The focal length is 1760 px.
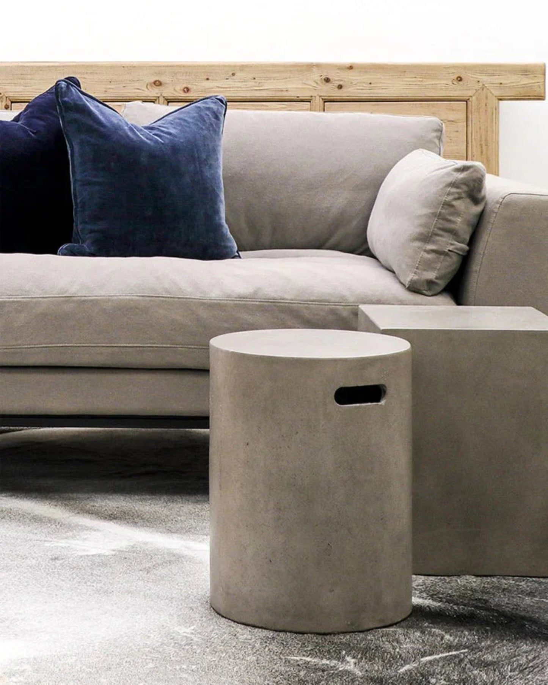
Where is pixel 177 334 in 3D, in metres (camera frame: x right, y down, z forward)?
(-0.21, -0.02, 3.92)

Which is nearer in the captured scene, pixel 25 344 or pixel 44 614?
pixel 44 614

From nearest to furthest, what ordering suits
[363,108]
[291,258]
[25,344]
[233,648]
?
[233,648] < [25,344] < [291,258] < [363,108]

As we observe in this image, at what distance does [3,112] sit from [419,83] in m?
2.77

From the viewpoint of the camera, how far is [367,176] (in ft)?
17.3

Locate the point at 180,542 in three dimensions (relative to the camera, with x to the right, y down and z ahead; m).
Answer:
(-0.18, 0.39, 3.40)

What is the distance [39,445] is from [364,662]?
8.56 ft

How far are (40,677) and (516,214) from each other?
189 cm

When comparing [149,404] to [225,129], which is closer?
[149,404]

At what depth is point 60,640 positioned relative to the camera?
8.41ft

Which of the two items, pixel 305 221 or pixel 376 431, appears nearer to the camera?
pixel 376 431

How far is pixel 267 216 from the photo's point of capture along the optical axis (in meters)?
5.30

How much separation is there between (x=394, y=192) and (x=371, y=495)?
194cm

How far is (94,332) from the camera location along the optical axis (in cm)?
390

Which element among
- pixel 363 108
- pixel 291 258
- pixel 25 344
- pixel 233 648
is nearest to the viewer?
pixel 233 648

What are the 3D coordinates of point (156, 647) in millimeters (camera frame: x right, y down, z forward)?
(-169, 437, 2528)

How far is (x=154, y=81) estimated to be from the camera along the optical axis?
776 centimetres

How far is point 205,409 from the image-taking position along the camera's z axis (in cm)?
393

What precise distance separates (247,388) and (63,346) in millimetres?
1331

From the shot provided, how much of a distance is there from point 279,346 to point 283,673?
0.59 meters

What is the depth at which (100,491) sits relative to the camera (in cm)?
409

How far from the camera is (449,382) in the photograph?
10.1ft

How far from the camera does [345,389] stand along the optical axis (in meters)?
3.09
